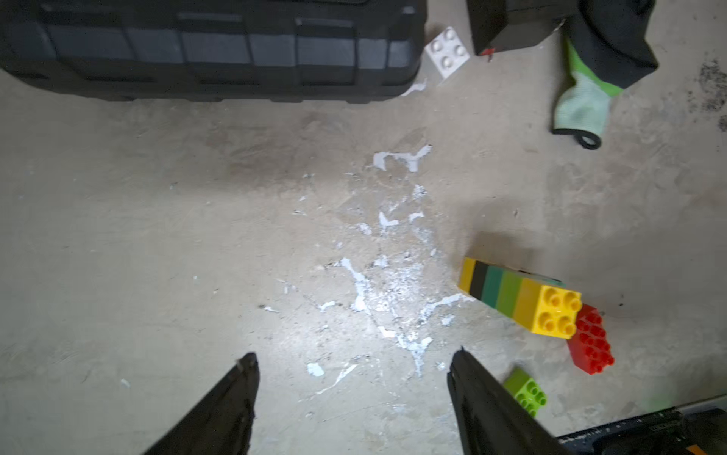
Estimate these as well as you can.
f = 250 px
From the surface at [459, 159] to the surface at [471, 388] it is 0.22 m.
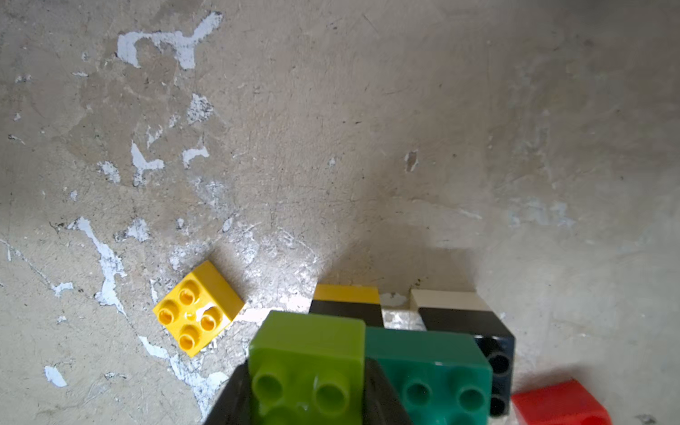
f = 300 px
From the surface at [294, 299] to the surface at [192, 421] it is 0.10 m.
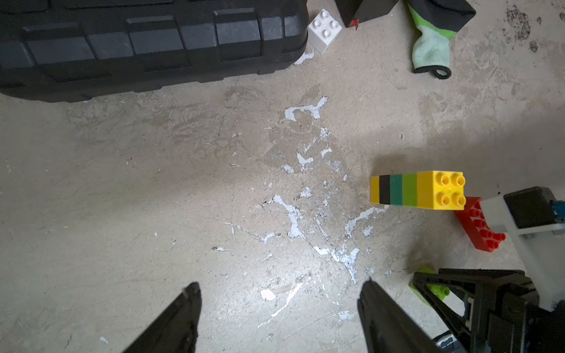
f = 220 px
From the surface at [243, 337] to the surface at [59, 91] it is 0.28 m.
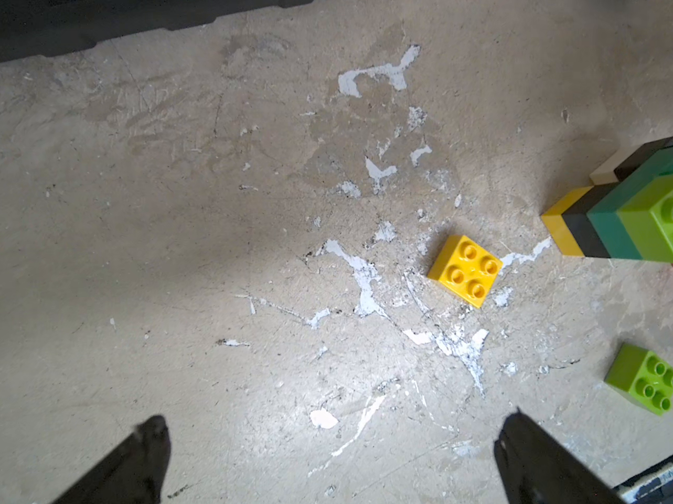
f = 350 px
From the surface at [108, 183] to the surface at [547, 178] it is 0.28 m.
